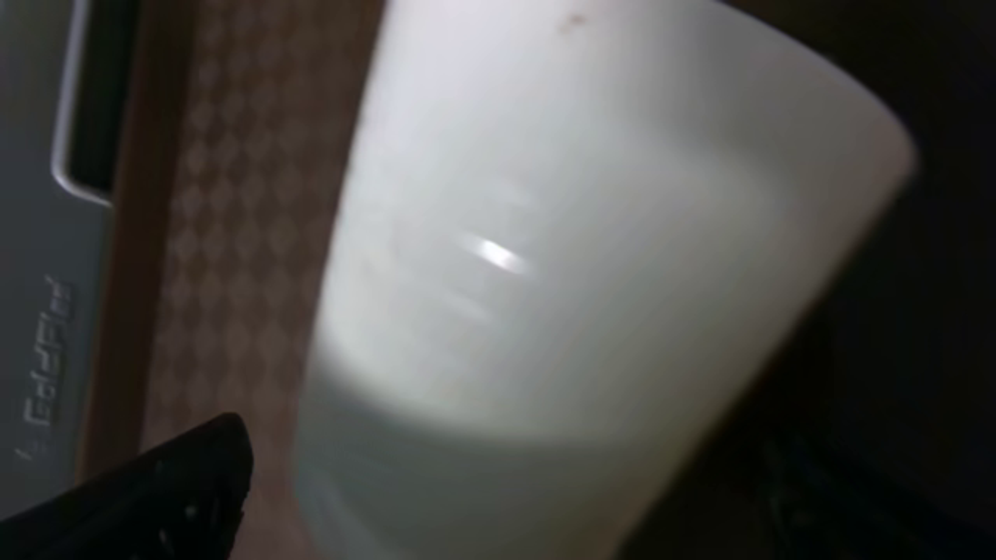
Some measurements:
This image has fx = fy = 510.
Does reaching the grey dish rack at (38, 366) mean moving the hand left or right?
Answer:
left
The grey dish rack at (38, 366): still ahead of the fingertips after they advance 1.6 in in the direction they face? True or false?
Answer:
true
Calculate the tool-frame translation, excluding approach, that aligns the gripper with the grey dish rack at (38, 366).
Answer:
left: 6.2 in; down: 1.1 in
